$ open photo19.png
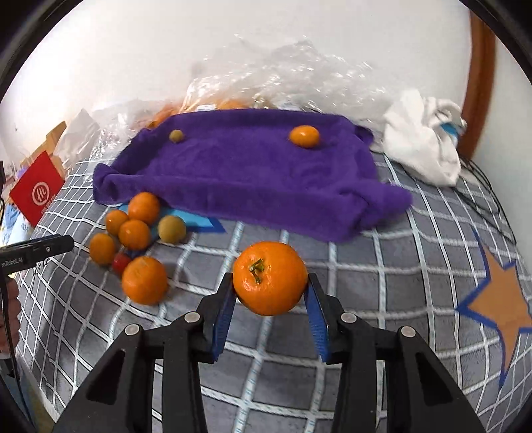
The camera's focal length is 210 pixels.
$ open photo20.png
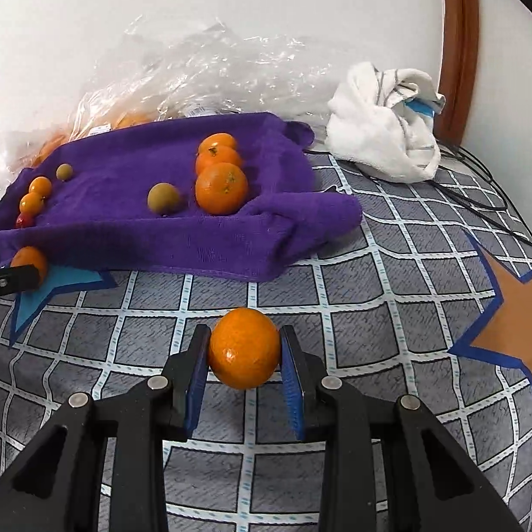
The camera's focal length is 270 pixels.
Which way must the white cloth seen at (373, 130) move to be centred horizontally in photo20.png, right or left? Left.
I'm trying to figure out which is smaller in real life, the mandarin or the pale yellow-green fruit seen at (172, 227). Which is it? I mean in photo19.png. The pale yellow-green fruit.
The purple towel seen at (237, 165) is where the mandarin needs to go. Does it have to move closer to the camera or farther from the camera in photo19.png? Farther.
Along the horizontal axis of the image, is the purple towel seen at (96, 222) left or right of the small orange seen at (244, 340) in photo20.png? Left.
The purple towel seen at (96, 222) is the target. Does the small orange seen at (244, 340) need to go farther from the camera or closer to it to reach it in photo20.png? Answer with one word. Farther.
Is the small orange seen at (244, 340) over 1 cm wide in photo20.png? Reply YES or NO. YES.
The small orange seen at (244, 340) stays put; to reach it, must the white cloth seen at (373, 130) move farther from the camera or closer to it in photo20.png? Closer.
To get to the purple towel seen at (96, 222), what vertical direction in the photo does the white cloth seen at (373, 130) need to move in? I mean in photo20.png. Down.
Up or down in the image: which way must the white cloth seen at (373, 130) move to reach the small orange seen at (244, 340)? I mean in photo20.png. Down.
